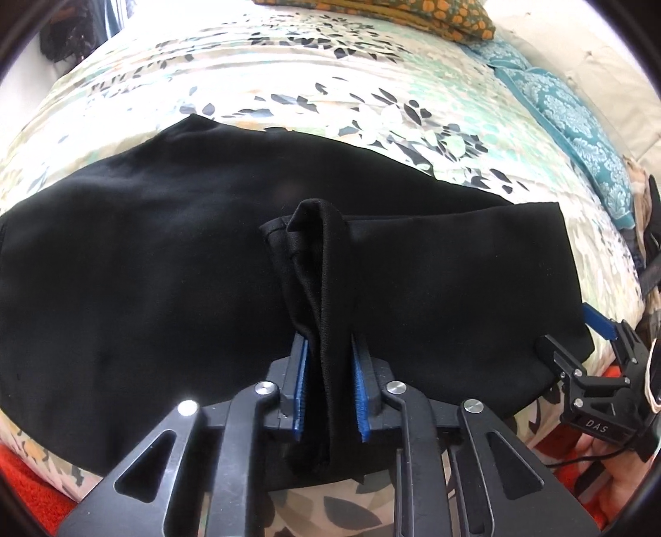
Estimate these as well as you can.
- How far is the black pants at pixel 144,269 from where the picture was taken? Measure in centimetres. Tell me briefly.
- Approximately 11.8 cm.
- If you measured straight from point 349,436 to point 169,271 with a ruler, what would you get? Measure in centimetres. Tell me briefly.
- Somewhere around 12.4 cm.
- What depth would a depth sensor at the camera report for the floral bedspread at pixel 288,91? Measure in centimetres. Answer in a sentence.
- It's 23.8 cm away.
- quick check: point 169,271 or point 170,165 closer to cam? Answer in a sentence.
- Point 169,271 is the nearer one.
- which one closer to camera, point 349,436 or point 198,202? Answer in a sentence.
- Point 349,436 is in front.
